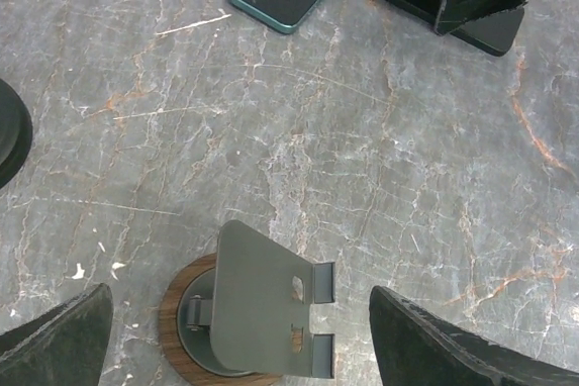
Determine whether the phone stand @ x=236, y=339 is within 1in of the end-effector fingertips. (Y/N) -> N
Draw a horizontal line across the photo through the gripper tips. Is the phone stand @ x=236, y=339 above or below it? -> below
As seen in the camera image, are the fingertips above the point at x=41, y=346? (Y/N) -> Y
